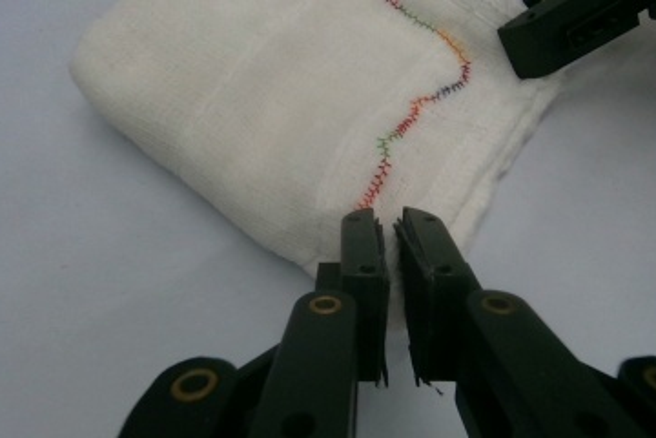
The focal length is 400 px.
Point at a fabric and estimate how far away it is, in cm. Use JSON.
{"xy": [319, 108], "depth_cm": 10.8}
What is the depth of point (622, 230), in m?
0.142
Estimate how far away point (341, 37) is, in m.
0.127
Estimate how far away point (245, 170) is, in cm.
9.9
